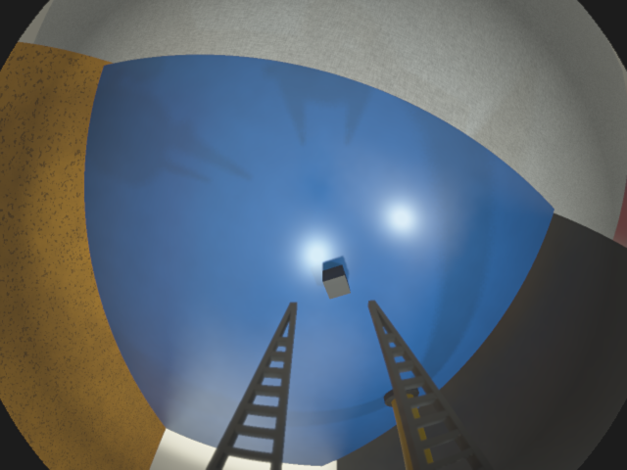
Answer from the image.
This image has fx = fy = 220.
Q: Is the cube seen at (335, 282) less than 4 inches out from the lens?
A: no
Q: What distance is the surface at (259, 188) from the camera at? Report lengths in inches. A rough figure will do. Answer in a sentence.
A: It's roughly 10 inches from the lens.
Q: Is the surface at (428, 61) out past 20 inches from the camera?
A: yes
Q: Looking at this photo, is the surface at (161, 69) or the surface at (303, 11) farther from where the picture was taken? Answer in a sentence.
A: I'd go with the surface at (303, 11).
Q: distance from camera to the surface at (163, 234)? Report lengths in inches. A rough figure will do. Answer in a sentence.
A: It's about 11 inches away.
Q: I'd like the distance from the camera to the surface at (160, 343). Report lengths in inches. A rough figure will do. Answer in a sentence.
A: It's roughly 15 inches from the lens.
